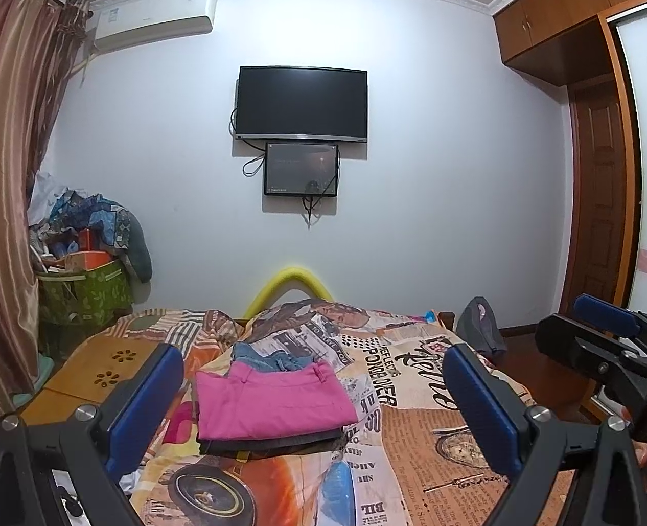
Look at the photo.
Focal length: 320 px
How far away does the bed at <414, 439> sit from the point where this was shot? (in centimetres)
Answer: 47.7 centimetres
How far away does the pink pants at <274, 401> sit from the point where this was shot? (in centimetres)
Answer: 50.4 centimetres
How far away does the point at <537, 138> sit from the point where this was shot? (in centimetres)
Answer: 179.8 centimetres
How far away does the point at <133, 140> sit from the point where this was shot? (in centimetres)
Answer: 152.6 centimetres
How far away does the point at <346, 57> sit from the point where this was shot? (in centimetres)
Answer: 156.6 centimetres
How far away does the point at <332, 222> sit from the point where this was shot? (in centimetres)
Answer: 176.2 centimetres
